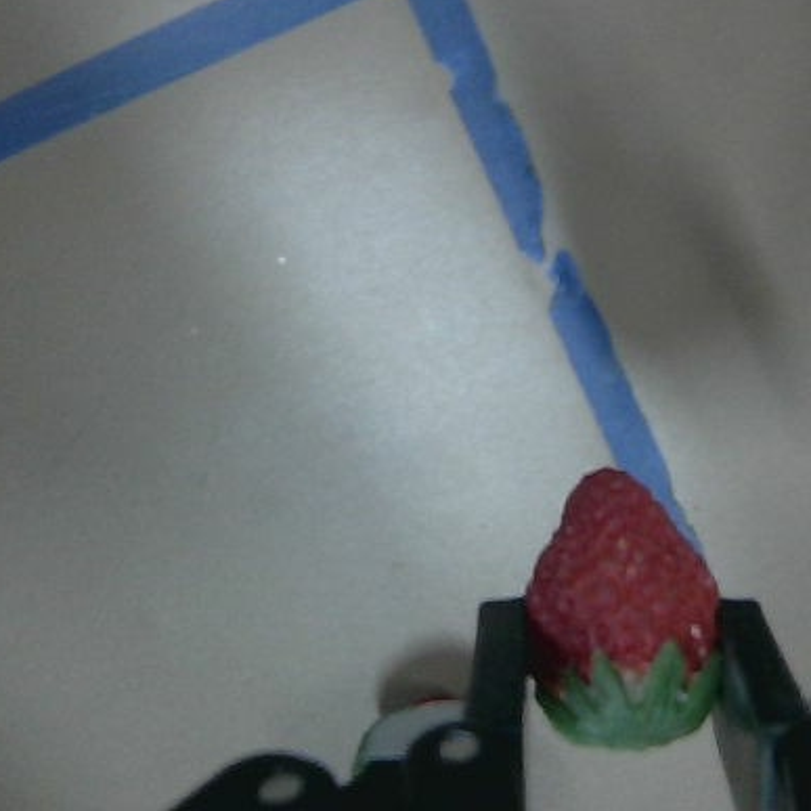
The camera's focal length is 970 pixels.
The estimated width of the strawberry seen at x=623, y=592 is 1.1 inches.
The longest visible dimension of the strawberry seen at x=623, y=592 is 1.6 inches.
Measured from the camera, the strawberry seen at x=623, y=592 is 5.4 inches away.
